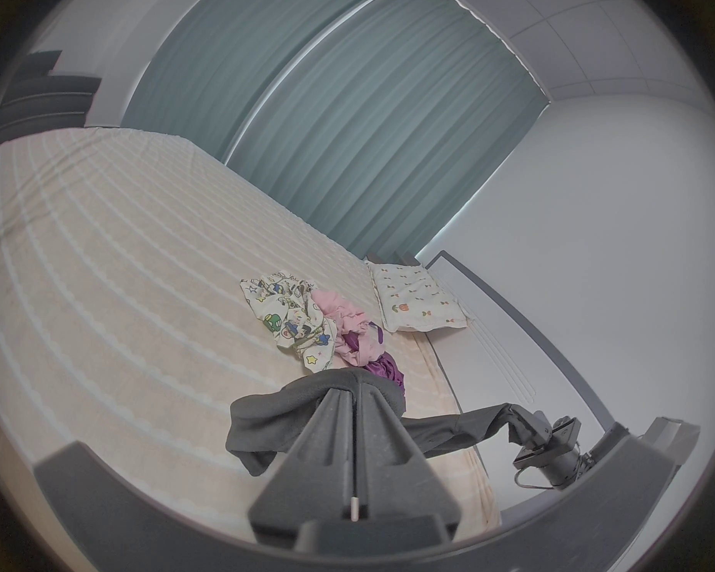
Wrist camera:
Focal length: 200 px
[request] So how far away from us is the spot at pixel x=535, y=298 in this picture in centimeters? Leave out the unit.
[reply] 67.8
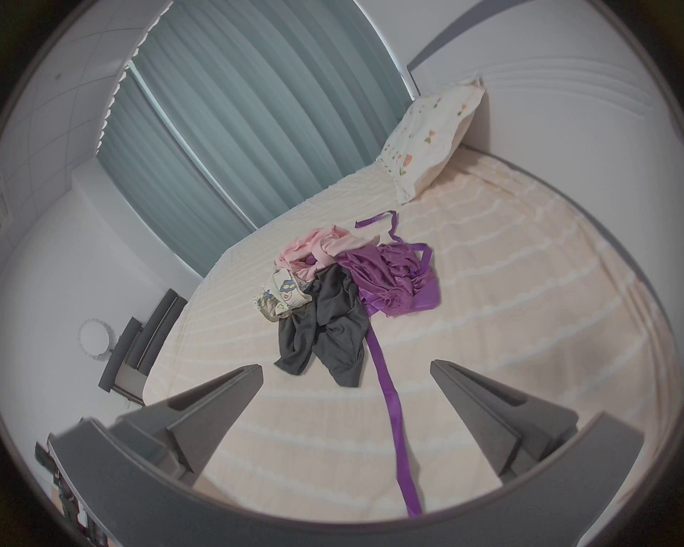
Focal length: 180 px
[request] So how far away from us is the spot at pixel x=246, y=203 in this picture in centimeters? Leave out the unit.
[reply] 164.4
